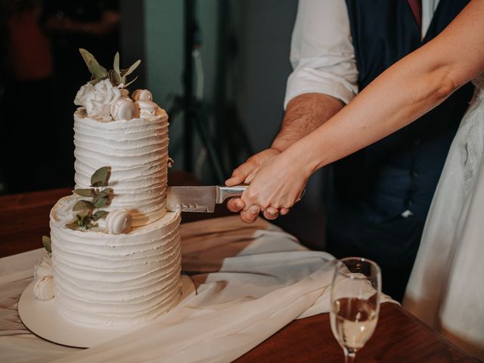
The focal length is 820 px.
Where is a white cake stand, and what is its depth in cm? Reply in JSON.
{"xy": [66, 330], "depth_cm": 130.9}
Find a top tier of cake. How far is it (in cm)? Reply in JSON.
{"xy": [125, 162], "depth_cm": 128.8}
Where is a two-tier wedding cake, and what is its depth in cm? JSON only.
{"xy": [113, 210], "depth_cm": 129.7}
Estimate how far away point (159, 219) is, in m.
1.358
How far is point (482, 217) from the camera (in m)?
1.488
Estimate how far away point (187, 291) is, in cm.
143.2
